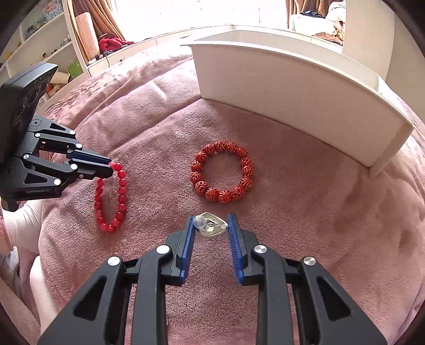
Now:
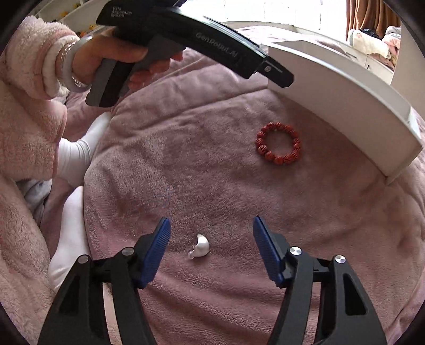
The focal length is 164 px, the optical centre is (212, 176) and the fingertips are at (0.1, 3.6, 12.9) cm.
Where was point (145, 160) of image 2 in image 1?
[80, 224]
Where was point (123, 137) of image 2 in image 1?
[58, 197]
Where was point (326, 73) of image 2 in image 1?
[268, 59]
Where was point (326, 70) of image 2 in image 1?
[269, 55]
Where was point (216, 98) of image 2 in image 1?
[141, 127]
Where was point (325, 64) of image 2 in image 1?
[267, 48]
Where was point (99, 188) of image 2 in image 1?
[51, 260]
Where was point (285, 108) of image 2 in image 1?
[224, 118]
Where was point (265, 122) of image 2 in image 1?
[201, 145]
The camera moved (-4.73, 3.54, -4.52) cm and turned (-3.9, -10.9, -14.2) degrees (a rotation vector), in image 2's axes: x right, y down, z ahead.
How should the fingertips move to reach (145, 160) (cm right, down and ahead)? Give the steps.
In image 1: (80, 224)
Lens distortion: too large to triangulate
Estimated depth ≈ 23.0 cm
Right of the camera ≈ -10.0 cm
Down from the camera ≈ -2.5 cm
From the fingertips = (right, down, depth) - fingertips = (-10.0, -2.5, 23.0) - (0.1, 3.6, 12.9) = (-10.1, -6.1, 10.1) cm
If I closed now, would that point be between the fingertips? no
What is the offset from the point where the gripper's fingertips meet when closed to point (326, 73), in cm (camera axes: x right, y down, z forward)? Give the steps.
In image 1: (268, 59)
Lens distortion: too large to triangulate
Estimated depth ≈ 15.3 cm
Right of the camera ≈ 16.0 cm
Down from the camera ≈ -14.5 cm
From the fingertips = (right, down, depth) - fingertips = (16.0, -14.5, 15.3) - (0.1, 3.6, 12.9) = (15.9, -18.1, 2.4) cm
If I closed now, would that point be between the fingertips? no
